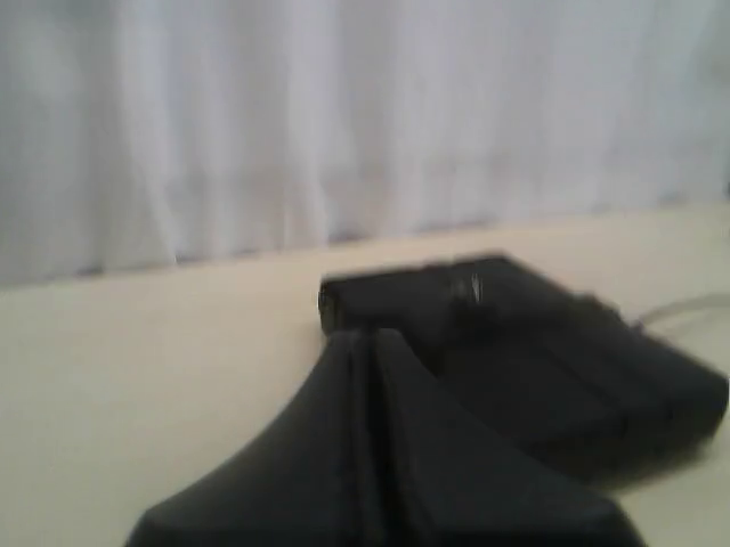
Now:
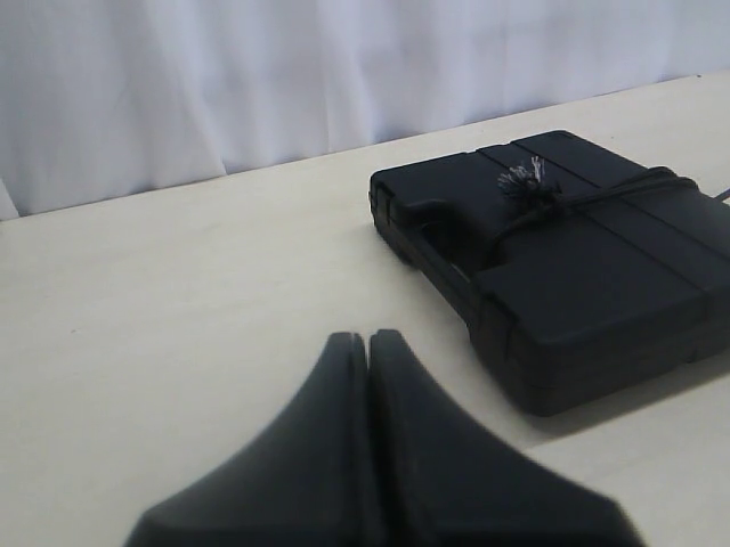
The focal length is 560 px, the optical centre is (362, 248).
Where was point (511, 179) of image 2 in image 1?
[452, 296]
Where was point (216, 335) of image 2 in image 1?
[148, 433]
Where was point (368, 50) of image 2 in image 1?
[328, 162]
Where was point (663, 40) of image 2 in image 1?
[591, 177]
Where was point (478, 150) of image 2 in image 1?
[423, 268]
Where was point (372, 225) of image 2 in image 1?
[318, 323]
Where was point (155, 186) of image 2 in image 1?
[103, 270]
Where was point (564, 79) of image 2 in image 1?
[504, 203]
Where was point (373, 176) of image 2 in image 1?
[324, 281]
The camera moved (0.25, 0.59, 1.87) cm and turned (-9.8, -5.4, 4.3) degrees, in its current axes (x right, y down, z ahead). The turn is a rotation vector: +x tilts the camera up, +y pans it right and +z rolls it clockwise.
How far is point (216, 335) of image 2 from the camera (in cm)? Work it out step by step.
Same point in image 1: (148, 433)
Lens distortion: small
Without the rotation = (148, 433) rotated by (9.8, 5.4, -4.3) degrees = (224, 340)
Shift in x = 224 - 216 = 8 px, too small to triangulate
Depth by eye ≈ 42.1 cm
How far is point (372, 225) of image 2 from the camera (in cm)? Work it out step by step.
Same point in image 1: (318, 323)
Lens distortion: small
Without the rotation = (318, 323) rotated by (9.8, 5.4, -4.3) degrees = (373, 228)
Shift in y = 228 - 225 = 3 px, too small to triangulate
Depth by eye ≈ 53.7 cm
